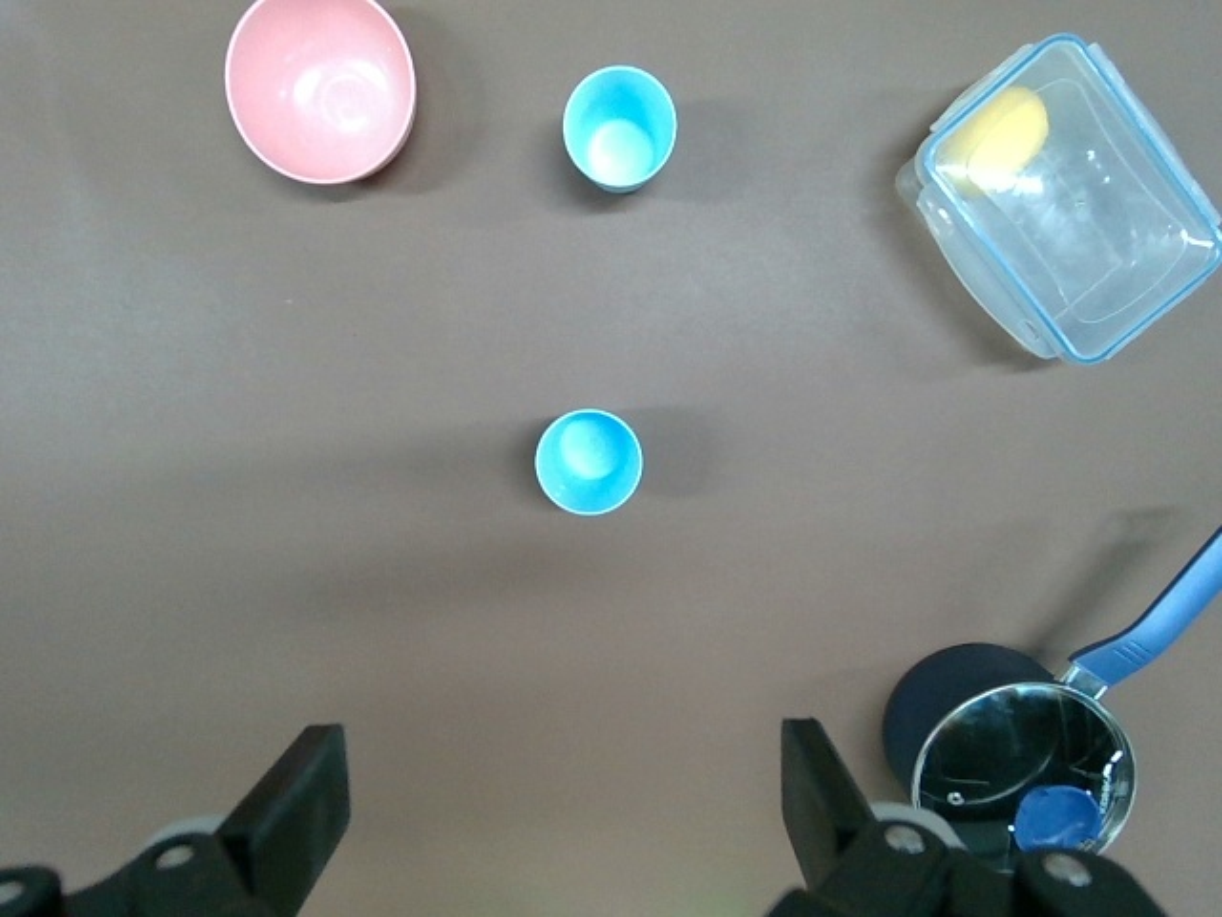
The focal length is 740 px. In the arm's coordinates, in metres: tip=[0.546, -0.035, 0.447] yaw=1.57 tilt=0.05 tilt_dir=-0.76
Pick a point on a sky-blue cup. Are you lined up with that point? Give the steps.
Sky-blue cup: pixel (587, 457)
Where the gripper would land: (617, 451)
Error right in the image ≈ -0.024 m
Error up in the image ≈ -0.006 m
Image right, in the arm's axes = (cos(yaw), sin(yaw)) = (cos(1.57), sin(1.57)) = (0.001, 1.000)
Image up, in the arm's axes = (-sin(yaw), cos(yaw)) = (-1.000, 0.001)
Move = error right × image right + error up × image up = -0.024 × (0.001, 1.000) + (-0.006) × (-1.000, 0.001) = (0.006, -0.024) m
New position = tip + move = (0.546, -0.035) + (0.006, -0.024) = (0.552, -0.059) m
Length of the move = √(0.006² + (-0.024)²) = 0.025 m
Lined up (within 0.02 m)? 0.025 ≥ 0.02, so no
